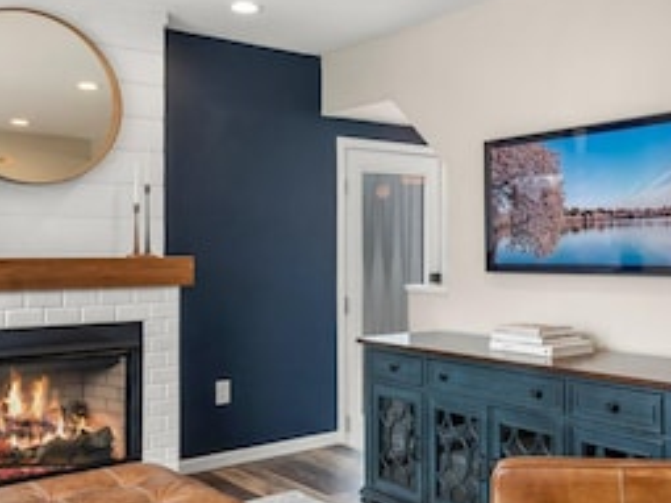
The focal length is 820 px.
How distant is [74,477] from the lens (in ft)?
8.72

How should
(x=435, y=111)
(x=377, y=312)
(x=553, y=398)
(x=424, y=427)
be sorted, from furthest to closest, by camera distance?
1. (x=377, y=312)
2. (x=435, y=111)
3. (x=424, y=427)
4. (x=553, y=398)

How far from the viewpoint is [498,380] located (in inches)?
122

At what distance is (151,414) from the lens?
3812 millimetres

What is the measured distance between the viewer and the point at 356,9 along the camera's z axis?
3.97 metres

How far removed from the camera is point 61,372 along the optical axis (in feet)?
12.2

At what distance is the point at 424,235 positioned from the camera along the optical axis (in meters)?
5.46

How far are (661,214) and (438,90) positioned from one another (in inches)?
57.4

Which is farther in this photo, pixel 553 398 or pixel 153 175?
pixel 153 175

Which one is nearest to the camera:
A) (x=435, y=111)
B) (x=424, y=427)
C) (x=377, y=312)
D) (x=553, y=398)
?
(x=553, y=398)

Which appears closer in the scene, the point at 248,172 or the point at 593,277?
the point at 593,277

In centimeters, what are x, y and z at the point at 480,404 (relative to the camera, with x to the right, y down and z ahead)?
(57, 60, 318)

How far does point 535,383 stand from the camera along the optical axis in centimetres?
296

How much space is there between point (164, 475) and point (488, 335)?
5.63 ft

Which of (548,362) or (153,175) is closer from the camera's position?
(548,362)

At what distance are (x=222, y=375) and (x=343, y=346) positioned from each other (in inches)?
32.3

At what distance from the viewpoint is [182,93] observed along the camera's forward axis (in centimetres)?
442

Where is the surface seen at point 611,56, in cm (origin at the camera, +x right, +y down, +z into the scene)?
(112, -79, 325)

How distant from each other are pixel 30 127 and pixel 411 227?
8.30 feet

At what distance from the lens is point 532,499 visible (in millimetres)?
2132

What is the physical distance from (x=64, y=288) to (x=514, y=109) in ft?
6.95

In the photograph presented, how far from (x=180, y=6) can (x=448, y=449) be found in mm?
2404

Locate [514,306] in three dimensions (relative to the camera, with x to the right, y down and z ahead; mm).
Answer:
(828, 253, 3725)
